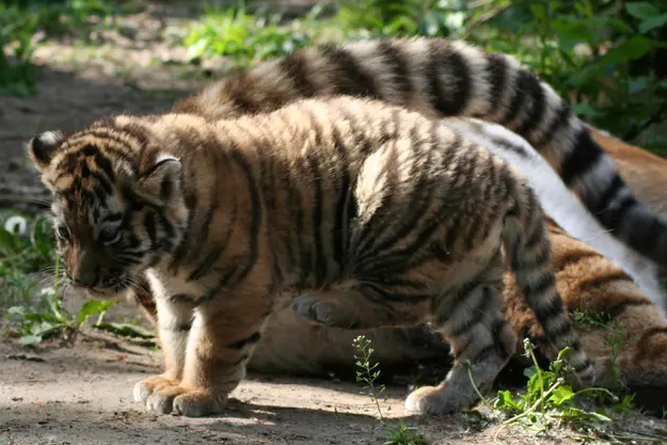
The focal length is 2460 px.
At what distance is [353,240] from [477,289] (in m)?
0.45

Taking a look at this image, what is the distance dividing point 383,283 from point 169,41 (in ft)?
44.9

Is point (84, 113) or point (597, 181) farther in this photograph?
point (84, 113)

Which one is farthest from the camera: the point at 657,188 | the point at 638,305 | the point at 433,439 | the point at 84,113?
the point at 84,113

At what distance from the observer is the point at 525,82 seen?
940 cm

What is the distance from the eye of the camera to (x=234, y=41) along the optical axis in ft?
66.5

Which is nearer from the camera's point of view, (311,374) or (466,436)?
(466,436)

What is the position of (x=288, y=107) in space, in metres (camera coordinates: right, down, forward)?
(-0.16, -0.40, 8.62)

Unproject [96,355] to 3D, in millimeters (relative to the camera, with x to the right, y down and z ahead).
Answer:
(-879, 495, 9144)

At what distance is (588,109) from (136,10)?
36.3 ft

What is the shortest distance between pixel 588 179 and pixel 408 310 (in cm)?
194

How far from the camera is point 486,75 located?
30.2 feet

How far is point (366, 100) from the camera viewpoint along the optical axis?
8.71 m

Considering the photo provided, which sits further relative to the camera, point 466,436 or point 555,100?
point 555,100

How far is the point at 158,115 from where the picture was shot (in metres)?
8.39

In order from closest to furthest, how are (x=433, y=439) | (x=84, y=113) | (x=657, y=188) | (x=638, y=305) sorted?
(x=433, y=439)
(x=638, y=305)
(x=657, y=188)
(x=84, y=113)

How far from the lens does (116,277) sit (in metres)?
7.63

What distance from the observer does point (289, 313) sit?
8.92 meters

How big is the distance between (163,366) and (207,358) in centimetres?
143

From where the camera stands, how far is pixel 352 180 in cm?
822

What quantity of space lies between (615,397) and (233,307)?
1.25 meters

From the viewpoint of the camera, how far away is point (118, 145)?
7.46 meters

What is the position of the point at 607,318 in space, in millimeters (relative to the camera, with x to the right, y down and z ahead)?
(988, 346, 8866)
